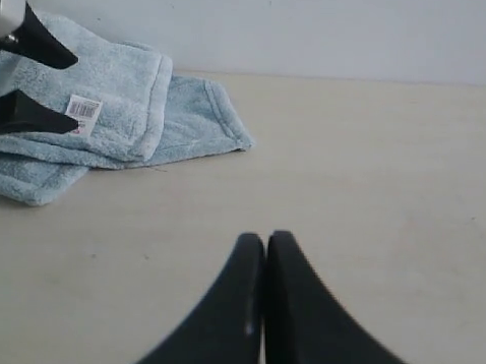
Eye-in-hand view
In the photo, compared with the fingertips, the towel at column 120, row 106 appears higher.
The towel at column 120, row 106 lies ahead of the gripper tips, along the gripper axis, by 0.380 meters.
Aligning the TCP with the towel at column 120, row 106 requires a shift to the left.
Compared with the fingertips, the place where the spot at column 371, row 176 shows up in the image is higher.
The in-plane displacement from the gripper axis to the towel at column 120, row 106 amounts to 0.144 meters left and 0.074 meters down.
